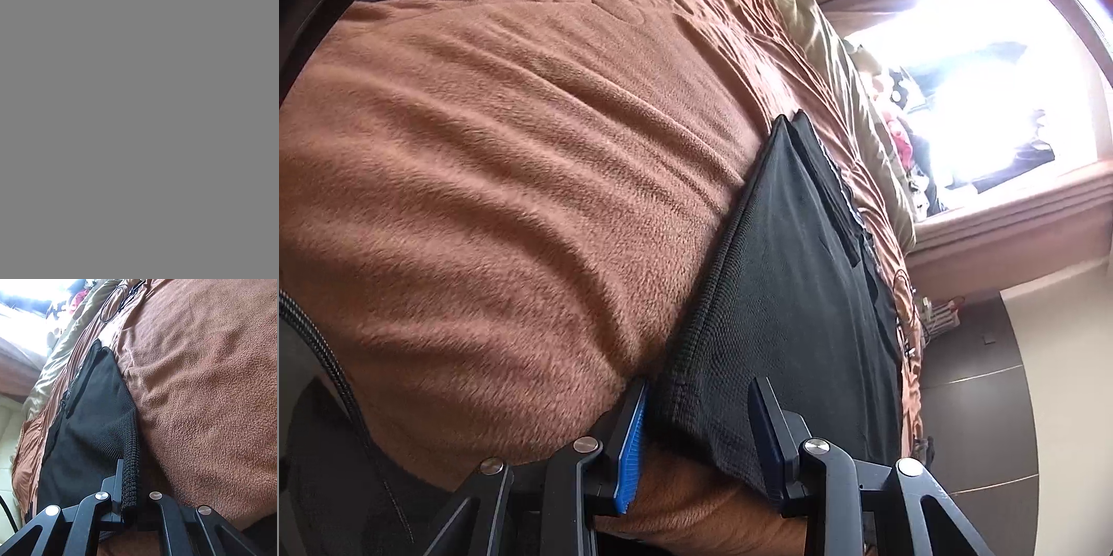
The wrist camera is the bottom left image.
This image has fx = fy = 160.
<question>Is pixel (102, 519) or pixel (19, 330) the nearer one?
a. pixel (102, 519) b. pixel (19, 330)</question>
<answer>a</answer>
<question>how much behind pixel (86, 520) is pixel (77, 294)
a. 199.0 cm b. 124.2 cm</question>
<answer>b</answer>
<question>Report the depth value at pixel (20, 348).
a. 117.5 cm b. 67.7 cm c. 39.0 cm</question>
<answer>a</answer>
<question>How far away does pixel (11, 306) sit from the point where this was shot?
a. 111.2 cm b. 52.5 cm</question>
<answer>a</answer>
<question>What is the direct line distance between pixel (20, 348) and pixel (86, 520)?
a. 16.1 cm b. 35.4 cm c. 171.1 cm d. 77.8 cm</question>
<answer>c</answer>
